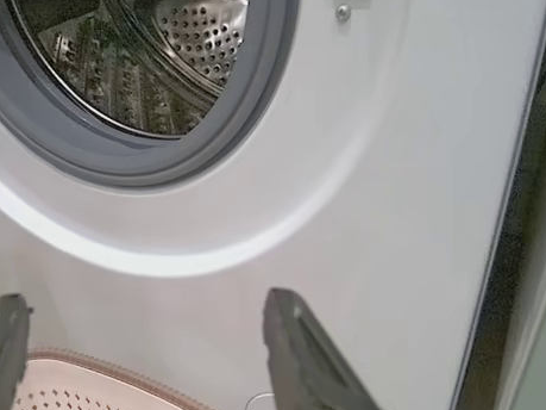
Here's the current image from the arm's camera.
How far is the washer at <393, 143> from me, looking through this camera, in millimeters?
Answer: 372 millimeters.
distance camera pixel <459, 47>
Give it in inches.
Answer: 13.1 inches.
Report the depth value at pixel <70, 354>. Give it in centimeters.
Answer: 55.0 centimeters.
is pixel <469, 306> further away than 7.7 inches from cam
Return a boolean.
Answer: True
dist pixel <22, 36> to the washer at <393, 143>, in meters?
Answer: 0.383 meters.
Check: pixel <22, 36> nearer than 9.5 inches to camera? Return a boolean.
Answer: False
